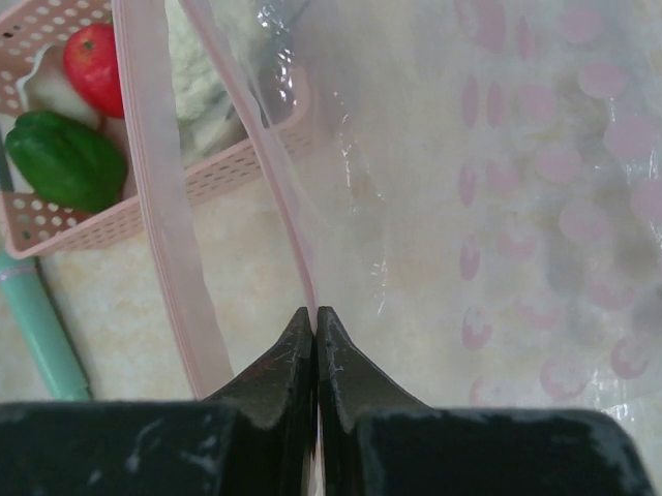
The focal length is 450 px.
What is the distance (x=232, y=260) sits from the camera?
0.397 meters

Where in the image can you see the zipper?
(153, 186)

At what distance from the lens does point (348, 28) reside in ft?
1.191

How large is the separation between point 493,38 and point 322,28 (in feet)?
0.442

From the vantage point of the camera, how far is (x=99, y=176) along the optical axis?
0.396 meters

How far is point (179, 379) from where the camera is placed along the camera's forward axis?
1.349ft

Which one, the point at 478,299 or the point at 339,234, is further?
the point at 339,234

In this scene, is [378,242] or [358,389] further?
[378,242]

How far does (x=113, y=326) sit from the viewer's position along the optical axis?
1.440 ft

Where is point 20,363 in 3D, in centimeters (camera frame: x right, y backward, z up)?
(-33.9, -48.0, -12.6)

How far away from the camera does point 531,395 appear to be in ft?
1.028

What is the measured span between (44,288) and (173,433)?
528mm

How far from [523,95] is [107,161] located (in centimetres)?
35.4

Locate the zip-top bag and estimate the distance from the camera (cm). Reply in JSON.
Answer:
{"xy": [510, 155], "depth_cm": 32.4}

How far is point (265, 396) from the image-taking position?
0.076 meters

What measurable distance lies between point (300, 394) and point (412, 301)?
0.267 meters

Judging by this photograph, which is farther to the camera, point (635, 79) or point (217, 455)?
point (635, 79)

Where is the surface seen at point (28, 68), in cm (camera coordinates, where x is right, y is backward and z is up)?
(-30.1, -43.9, 17.8)

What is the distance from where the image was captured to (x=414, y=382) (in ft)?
1.115
